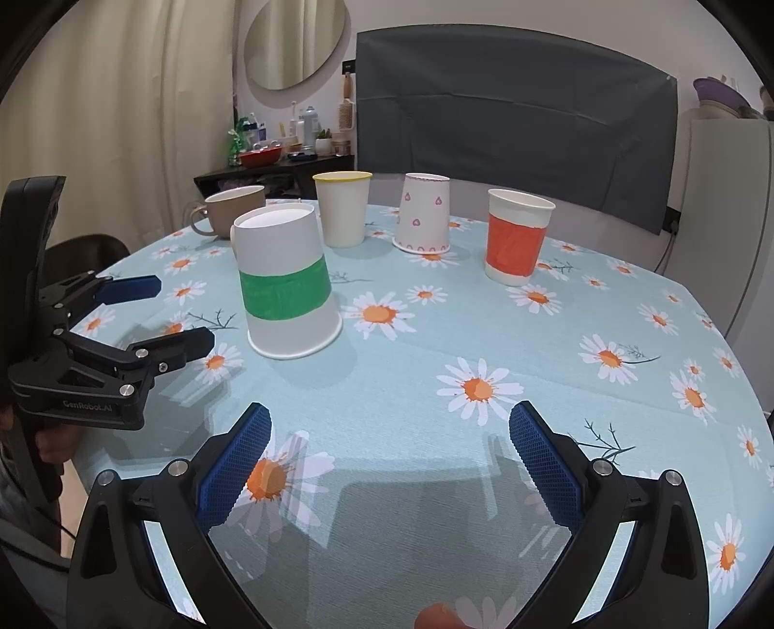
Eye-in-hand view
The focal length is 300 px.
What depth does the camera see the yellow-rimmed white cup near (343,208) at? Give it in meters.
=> The yellow-rimmed white cup near (343,208) lies at roughly 0.330 meters from the camera.
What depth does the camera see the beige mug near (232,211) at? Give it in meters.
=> The beige mug near (232,211) lies at roughly 0.370 meters from the camera.
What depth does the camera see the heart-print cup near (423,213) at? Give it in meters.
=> The heart-print cup near (423,213) lies at roughly 0.325 meters from the camera.
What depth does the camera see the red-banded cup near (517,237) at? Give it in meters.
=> The red-banded cup near (517,237) lies at roughly 0.257 meters from the camera.
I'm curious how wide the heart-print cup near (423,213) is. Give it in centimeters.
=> The real-world width of the heart-print cup near (423,213) is close to 6.1 centimeters.
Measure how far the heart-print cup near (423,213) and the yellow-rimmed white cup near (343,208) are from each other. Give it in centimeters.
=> The heart-print cup near (423,213) and the yellow-rimmed white cup near (343,208) are 9.3 centimeters apart.
